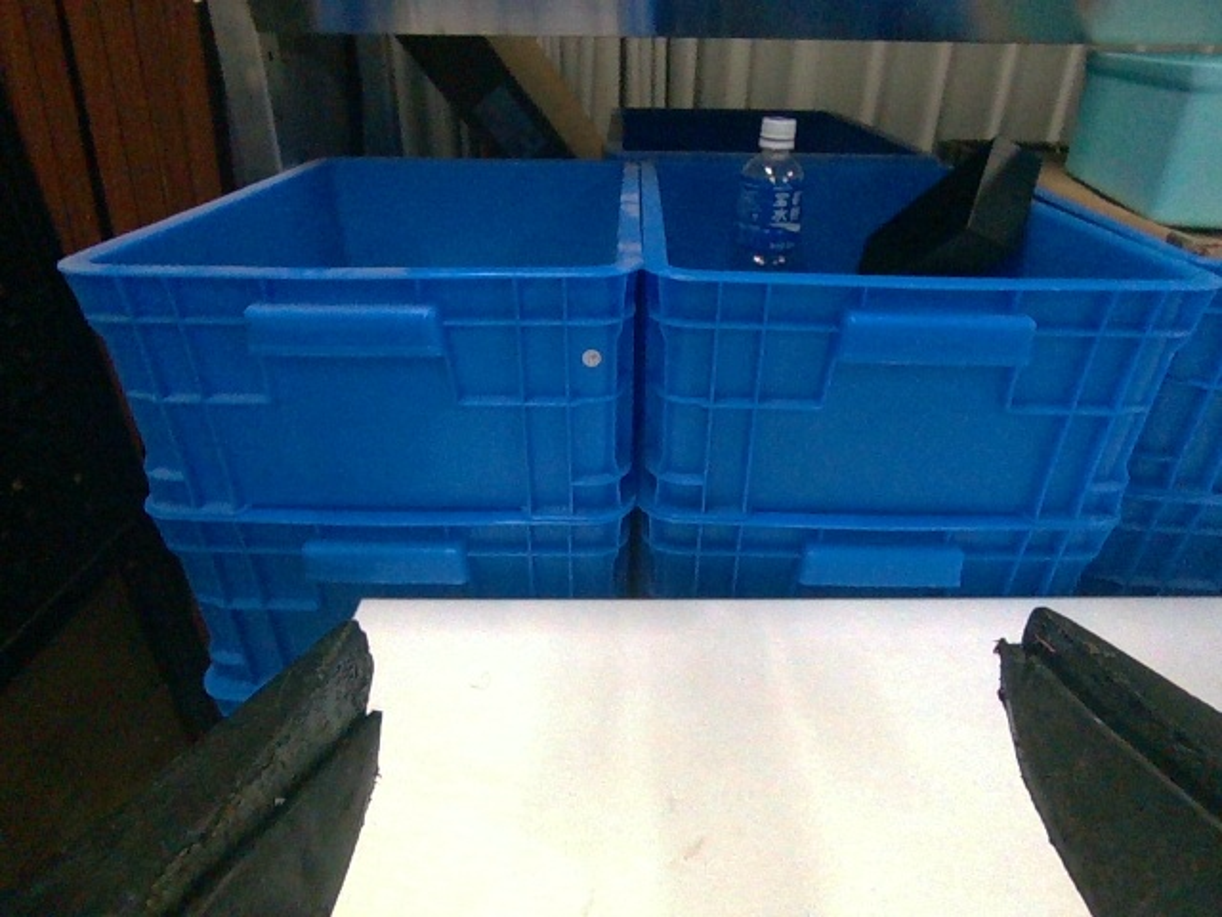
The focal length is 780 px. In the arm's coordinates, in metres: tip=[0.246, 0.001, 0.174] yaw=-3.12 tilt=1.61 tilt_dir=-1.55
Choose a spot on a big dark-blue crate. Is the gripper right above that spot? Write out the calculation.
Big dark-blue crate: pixel (701, 554)
Spot straight below the gripper: below the picture
Gap right in the picture ≈ 0.038 m
Gap up in the picture ≈ 0.341 m
Picture right, in the arm's axes = (cos(yaw), sin(yaw)) = (cos(-3.12), sin(-3.12)) = (-1.000, -0.022)
Picture up, in the arm's axes = (-sin(yaw), cos(yaw)) = (0.022, -1.000)
Move = gap right × picture right + gap up × picture up = 0.038 × (-1.000, -0.022) + 0.341 × (0.022, -1.000) = (-0.030, -0.342) m
New position = tip + move = (0.246, 0.001) + (-0.030, -0.342) = (0.216, -0.341) m
Length of the move = √((-0.030)² + (-0.342)²) = 0.343 m
Lined up (within 0.02 m)? 0.343 ≥ 0.02, so no
